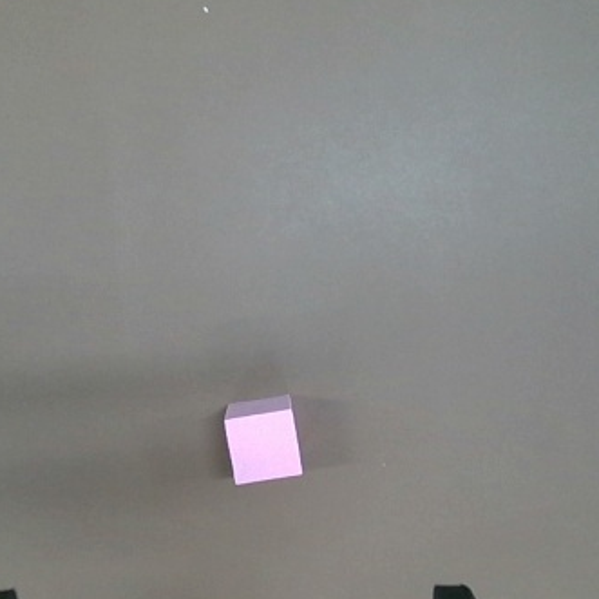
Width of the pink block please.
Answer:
0.063 metres
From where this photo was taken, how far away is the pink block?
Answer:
0.611 metres
